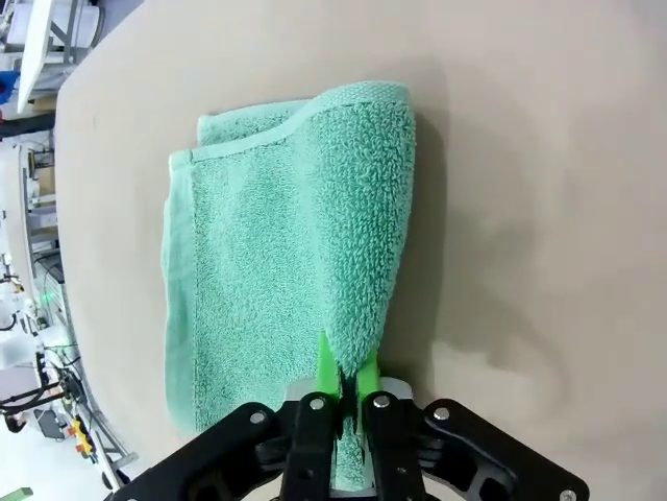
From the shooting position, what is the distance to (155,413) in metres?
0.38

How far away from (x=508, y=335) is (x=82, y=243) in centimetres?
51.4

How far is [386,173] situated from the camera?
0.417 feet

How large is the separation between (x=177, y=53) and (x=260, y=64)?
98 millimetres

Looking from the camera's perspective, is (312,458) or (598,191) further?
(598,191)

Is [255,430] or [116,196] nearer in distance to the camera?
[255,430]

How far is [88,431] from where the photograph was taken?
4.637ft

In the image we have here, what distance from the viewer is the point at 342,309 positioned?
0.14 metres

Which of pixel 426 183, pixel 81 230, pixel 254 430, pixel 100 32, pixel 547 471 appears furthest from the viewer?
pixel 100 32

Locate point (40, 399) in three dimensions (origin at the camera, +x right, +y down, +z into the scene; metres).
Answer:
(-1.546, 0.745, 1.452)

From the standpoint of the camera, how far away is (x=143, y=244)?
30.8cm

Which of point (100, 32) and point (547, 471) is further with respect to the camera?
point (100, 32)

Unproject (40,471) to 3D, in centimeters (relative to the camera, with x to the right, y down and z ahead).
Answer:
(-226.5, 164.4, 191.2)

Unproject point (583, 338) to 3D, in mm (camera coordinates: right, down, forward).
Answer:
(93, 31, 118)

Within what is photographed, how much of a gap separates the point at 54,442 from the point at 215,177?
3.40 meters

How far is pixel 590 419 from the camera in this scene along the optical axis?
0.12 metres

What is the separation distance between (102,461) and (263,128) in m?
2.03

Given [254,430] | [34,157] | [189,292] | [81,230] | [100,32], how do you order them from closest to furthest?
[254,430] → [189,292] → [81,230] → [100,32] → [34,157]

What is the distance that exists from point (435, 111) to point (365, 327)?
0.09 meters

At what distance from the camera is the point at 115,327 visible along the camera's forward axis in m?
0.40

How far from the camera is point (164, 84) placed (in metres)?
0.25

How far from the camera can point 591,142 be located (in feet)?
0.35
